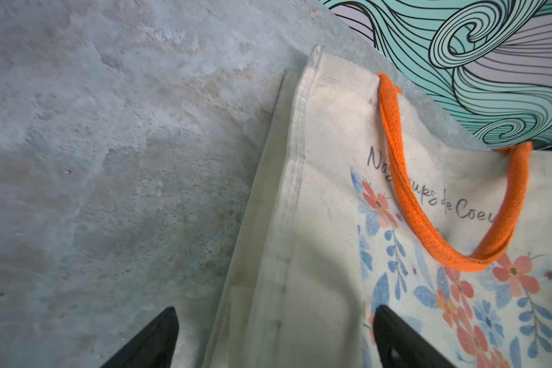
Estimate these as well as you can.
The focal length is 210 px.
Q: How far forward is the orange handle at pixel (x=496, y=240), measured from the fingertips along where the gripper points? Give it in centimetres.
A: 8.9 centimetres ahead.
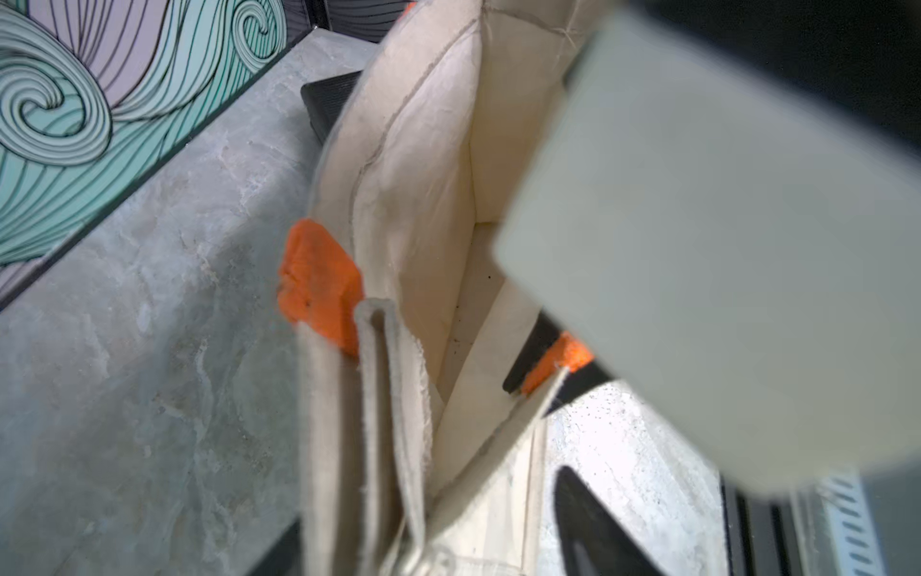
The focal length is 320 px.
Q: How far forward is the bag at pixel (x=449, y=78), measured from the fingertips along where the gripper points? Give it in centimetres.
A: 12.9 centimetres ahead.
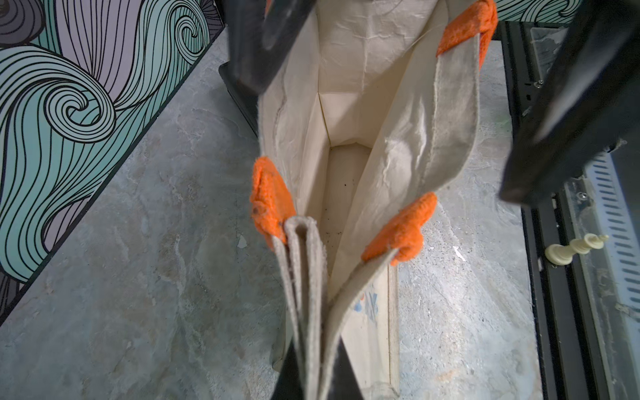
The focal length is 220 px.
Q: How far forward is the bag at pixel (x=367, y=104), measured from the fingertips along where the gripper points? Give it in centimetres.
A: 20.5 centimetres ahead.
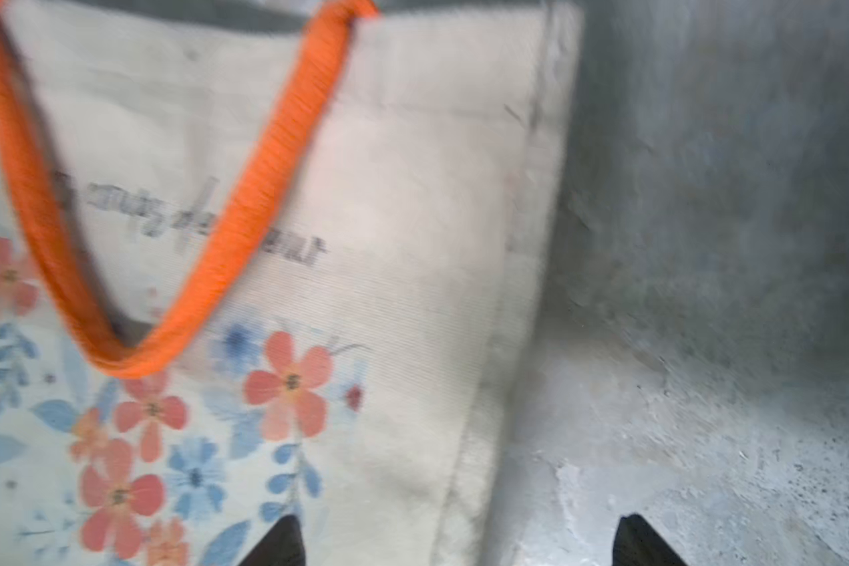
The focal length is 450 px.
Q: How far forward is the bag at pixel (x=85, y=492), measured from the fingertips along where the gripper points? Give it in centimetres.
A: 7.7 centimetres ahead.
